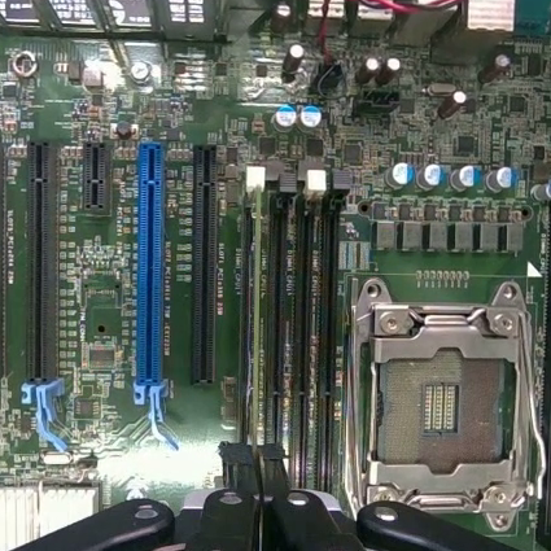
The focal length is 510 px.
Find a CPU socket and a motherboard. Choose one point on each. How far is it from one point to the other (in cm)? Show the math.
CPU socket: pixel (442, 431), depth ≈ 20.4 cm
Motherboard: pixel (153, 256), depth ≈ 19.3 cm
Gap in the image plane ≈ 13.3 cm
Depth gap = 20.4 − 19.3 = 1.1 cm
Total distance = √(gap in the image plane² + depth gap²) = √(13.3² + 1.1²) = 13.3 cm
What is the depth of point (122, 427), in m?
0.201
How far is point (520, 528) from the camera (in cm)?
20.9
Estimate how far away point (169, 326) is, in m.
0.200
